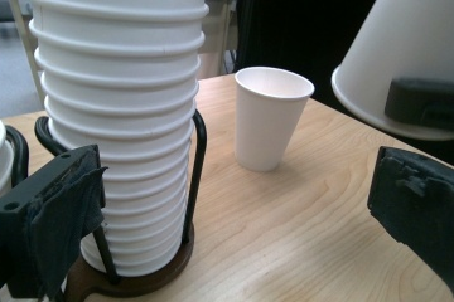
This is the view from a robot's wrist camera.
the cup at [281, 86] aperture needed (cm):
7
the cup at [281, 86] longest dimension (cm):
13
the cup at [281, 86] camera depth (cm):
34
